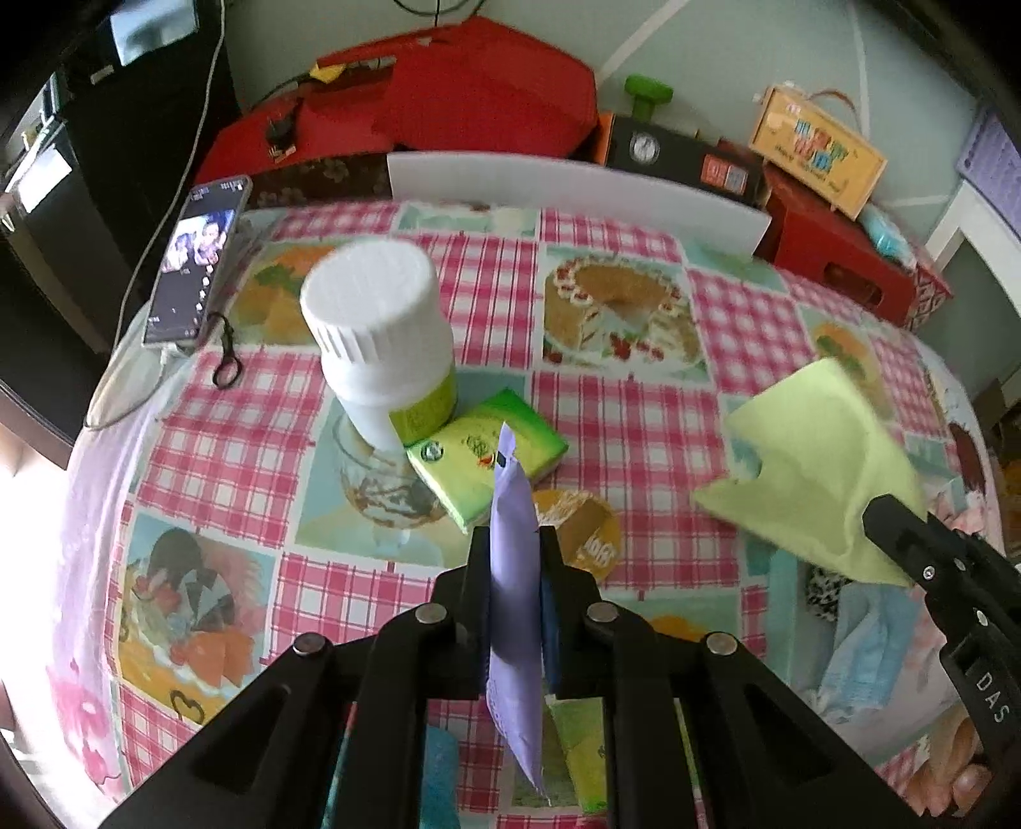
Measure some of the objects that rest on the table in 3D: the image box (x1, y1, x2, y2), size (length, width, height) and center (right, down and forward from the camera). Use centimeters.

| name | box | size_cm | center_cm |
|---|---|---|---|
| white plastic bottle | [301, 237, 456, 451] | [5.2, 5.1, 9.8] | [-5.1, -2.1, 16.7] |

